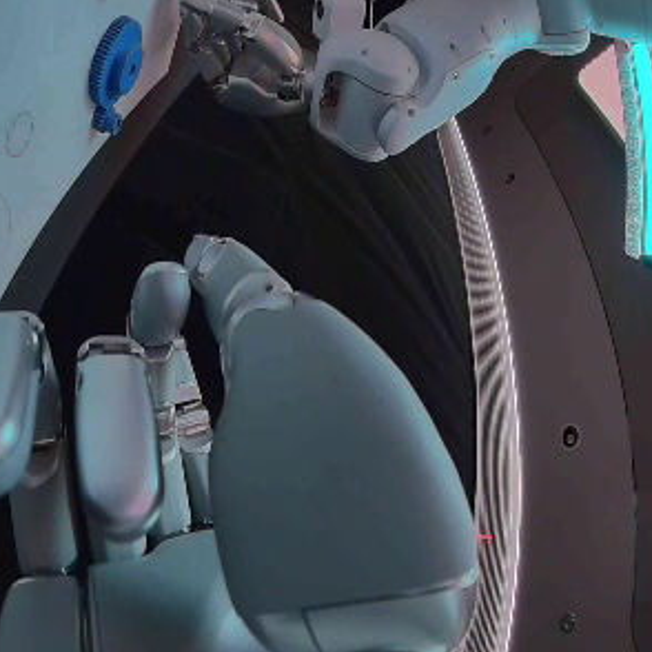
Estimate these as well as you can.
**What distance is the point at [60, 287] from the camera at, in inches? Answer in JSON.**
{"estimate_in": 10.0}

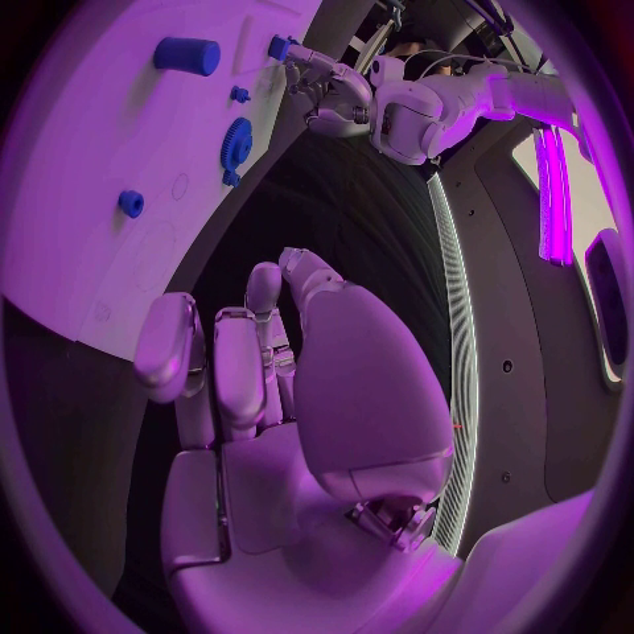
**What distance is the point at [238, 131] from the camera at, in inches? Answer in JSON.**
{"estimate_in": 6.3}

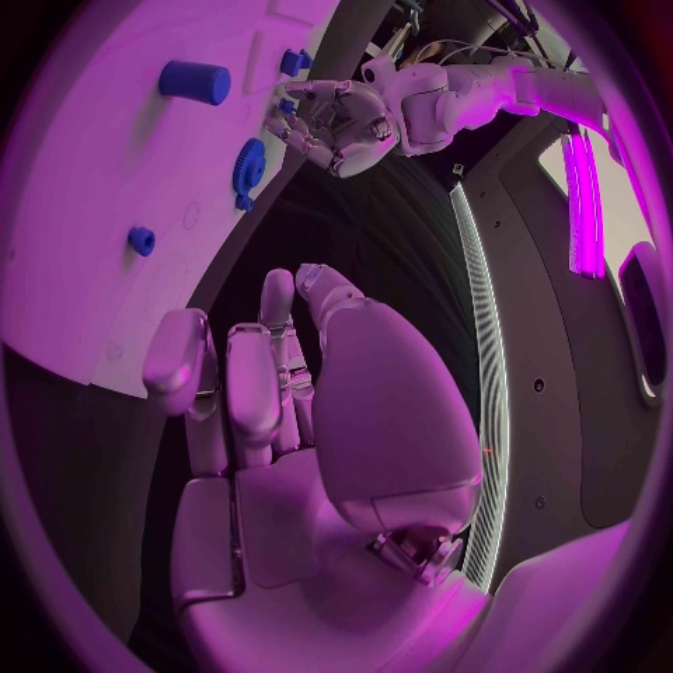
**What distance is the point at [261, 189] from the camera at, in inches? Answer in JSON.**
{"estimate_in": 11.2}

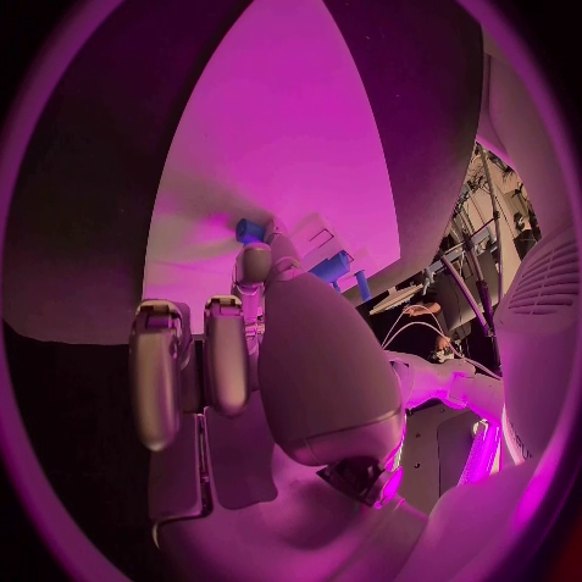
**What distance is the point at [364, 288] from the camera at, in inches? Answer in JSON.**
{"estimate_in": 9.9}

